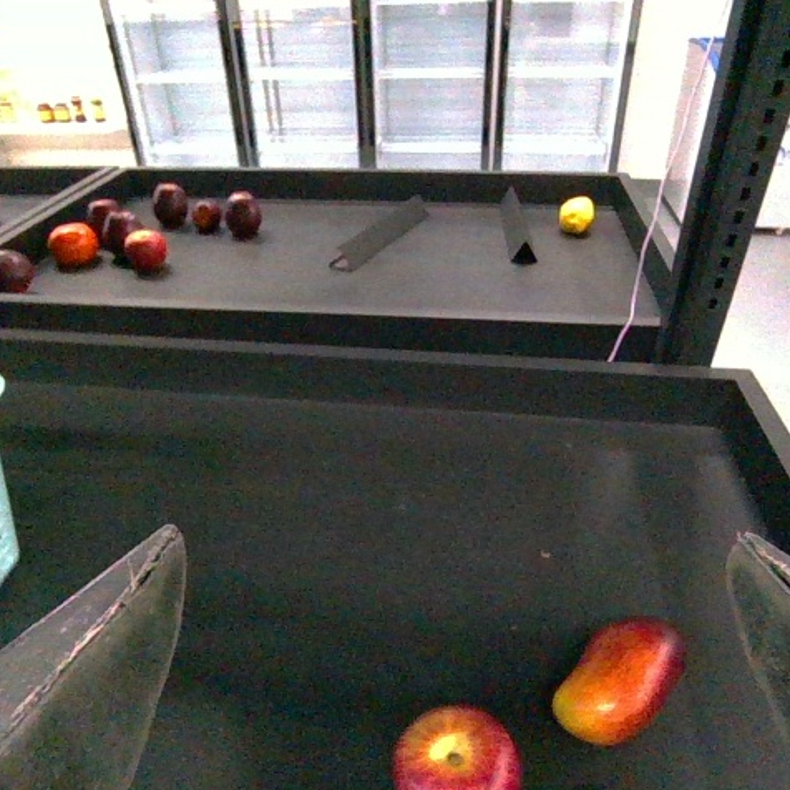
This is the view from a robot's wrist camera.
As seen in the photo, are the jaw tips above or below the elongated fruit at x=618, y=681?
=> Above
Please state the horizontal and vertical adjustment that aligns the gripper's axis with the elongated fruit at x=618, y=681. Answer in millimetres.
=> Right: 141 mm; down: 324 mm
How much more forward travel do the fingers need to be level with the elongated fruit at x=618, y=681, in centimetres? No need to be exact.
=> Around 22 cm
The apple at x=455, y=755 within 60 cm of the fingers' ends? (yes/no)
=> Yes
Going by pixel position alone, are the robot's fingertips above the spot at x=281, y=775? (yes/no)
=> Yes
